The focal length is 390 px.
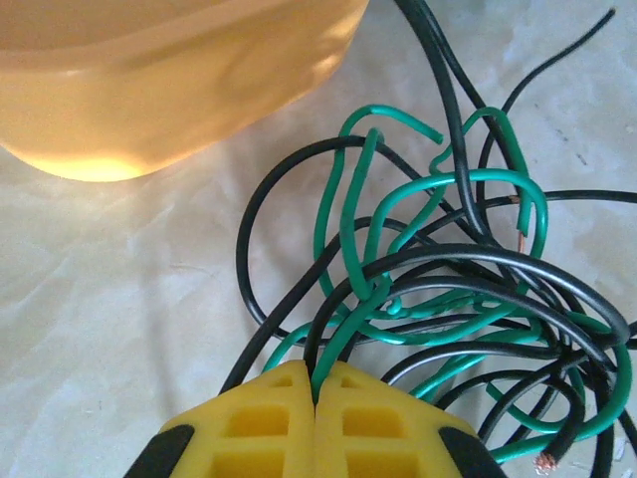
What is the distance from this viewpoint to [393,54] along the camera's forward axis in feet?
0.61

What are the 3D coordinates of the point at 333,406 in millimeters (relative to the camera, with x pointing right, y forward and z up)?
(4, 71, -30)

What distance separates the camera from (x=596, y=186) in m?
0.17

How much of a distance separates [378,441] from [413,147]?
5.15 inches

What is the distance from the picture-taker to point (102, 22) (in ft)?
0.52

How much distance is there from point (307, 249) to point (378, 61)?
0.334 ft

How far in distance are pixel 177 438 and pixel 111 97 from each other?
75 millimetres

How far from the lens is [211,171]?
0.14 m

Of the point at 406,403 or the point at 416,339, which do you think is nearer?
the point at 406,403

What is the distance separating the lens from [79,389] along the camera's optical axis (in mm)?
112

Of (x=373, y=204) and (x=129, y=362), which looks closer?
(x=129, y=362)

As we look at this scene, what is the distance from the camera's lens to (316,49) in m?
0.13

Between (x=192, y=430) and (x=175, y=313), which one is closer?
(x=192, y=430)

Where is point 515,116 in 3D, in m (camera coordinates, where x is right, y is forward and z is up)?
(0.096, 0.183, 0.060)

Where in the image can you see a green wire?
(393, 110)

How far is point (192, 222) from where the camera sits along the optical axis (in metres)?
0.14

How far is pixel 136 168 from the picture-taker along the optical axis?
12.9cm

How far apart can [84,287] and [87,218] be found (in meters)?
0.02
